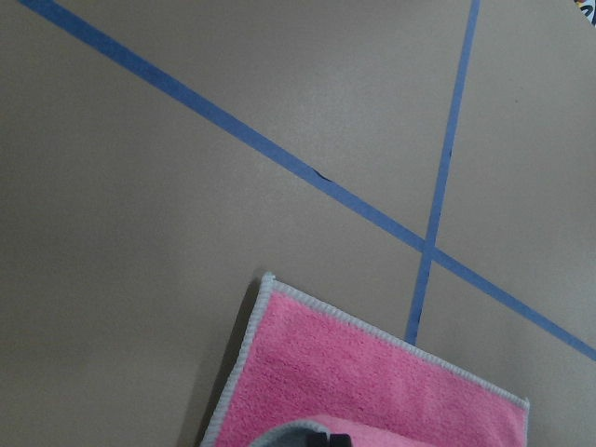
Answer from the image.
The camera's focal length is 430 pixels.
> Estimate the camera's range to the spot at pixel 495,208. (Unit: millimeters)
356 millimeters
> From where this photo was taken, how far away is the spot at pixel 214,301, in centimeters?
21.6 centimeters
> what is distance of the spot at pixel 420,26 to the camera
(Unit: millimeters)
345 millimeters
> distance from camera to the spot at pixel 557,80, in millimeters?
455 millimeters
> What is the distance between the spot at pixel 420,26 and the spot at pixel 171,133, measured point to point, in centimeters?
23.4 centimeters
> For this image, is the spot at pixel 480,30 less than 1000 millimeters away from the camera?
Yes
